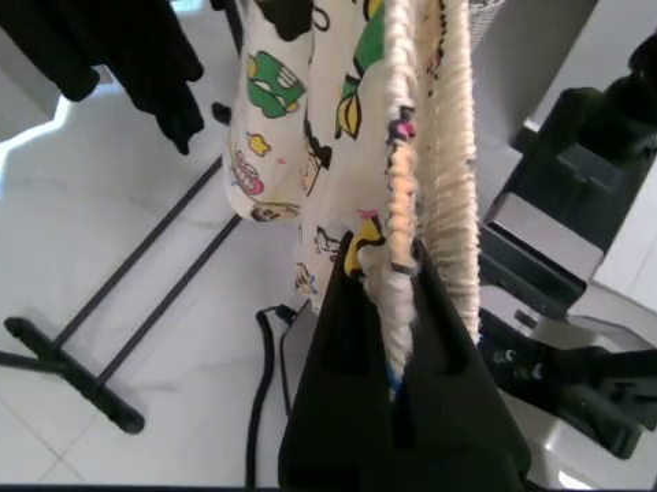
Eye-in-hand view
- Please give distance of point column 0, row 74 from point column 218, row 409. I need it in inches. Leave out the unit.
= 37.2
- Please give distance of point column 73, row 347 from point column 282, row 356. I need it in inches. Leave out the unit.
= 21.2
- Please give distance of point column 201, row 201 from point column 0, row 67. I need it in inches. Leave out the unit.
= 22.1
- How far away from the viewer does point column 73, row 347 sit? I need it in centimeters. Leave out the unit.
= 98.2
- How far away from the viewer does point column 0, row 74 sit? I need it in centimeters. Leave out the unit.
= 107.0
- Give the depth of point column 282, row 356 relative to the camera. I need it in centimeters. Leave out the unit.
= 74.8
